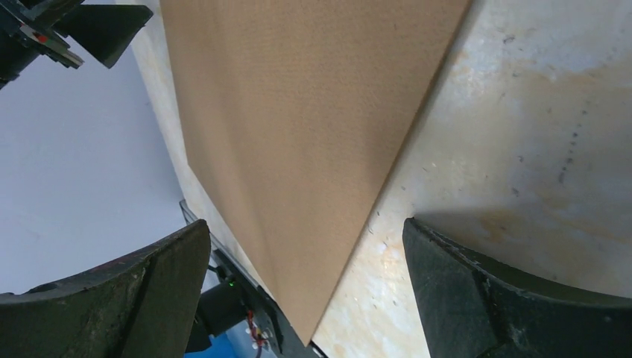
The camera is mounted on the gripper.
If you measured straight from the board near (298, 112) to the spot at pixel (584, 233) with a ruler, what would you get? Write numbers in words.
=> Six inches.
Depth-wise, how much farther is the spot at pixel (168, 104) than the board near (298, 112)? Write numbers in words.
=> Ten inches.
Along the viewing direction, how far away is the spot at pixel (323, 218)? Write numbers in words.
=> Eight inches.
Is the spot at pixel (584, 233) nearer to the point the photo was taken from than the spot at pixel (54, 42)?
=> Yes.
